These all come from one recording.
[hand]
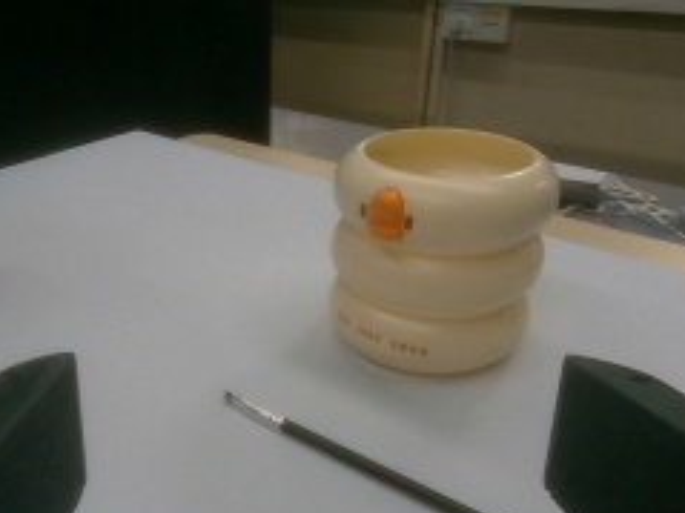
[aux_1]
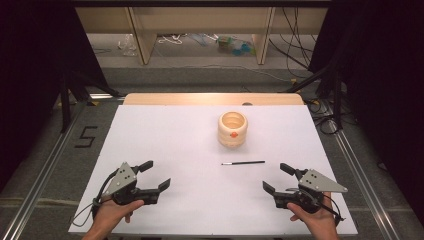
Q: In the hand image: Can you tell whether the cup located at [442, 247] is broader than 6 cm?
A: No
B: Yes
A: B: Yes
